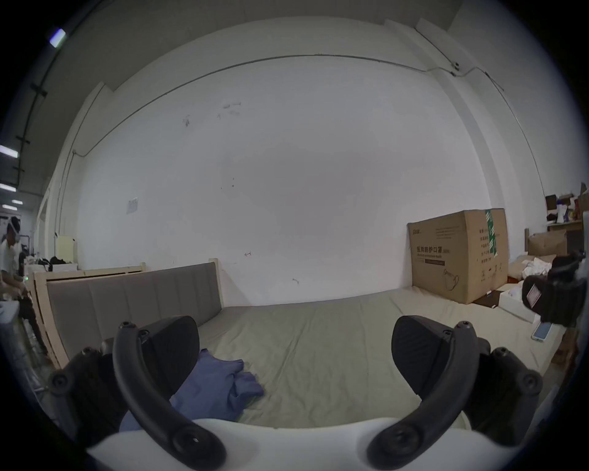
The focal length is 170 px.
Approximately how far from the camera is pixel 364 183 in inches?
48.85

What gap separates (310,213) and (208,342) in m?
1.029

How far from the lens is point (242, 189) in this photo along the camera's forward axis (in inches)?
51.06

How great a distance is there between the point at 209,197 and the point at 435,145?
2.202 meters

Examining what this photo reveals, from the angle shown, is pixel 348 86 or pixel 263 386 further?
pixel 348 86

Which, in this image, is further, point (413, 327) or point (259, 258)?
point (259, 258)

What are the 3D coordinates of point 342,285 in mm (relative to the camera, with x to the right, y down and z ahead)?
(349, 360, 1207)

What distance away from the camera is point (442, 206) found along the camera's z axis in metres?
1.181

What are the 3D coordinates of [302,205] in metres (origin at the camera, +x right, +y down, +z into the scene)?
(0.059, -0.227, 1.259)

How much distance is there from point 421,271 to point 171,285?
5.173 ft

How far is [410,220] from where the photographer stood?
120.2 centimetres

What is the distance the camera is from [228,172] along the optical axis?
1316mm

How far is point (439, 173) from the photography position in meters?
1.199

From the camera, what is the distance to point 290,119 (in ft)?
4.307

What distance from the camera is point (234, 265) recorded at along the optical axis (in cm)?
126.5

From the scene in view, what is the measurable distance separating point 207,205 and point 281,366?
1277mm

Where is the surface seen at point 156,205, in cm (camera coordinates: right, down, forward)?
(-136.2, -30.6, 135.4)

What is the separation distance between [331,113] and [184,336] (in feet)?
5.663

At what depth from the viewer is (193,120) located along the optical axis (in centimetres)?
139.2

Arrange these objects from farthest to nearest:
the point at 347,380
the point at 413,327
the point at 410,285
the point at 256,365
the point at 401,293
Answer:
1. the point at 410,285
2. the point at 401,293
3. the point at 256,365
4. the point at 347,380
5. the point at 413,327

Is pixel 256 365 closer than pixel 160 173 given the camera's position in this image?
Yes

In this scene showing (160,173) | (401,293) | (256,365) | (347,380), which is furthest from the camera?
(160,173)

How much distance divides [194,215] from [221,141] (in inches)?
28.11
